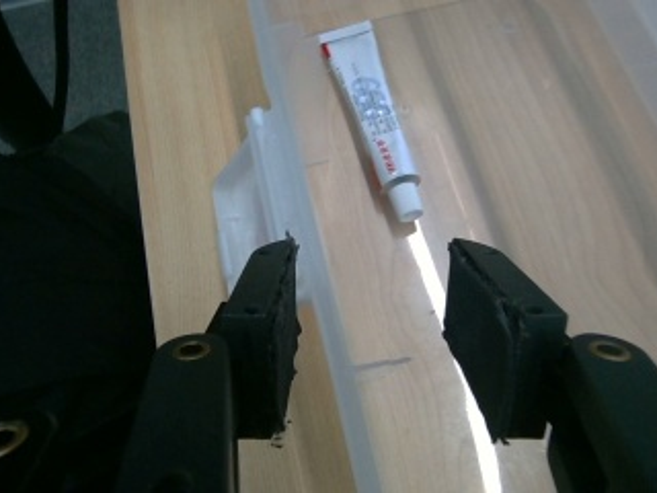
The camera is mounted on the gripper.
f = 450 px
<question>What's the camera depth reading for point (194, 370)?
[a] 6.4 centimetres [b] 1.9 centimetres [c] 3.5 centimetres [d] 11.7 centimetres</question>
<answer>[a] 6.4 centimetres</answer>
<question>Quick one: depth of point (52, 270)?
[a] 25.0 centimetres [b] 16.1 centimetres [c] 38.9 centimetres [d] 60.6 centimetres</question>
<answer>[a] 25.0 centimetres</answer>
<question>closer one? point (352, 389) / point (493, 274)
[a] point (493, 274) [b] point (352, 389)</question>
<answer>[a] point (493, 274)</answer>
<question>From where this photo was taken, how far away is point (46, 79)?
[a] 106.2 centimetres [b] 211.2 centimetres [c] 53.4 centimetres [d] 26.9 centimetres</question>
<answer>[a] 106.2 centimetres</answer>
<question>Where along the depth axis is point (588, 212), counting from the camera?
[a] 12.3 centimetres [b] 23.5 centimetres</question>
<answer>[b] 23.5 centimetres</answer>
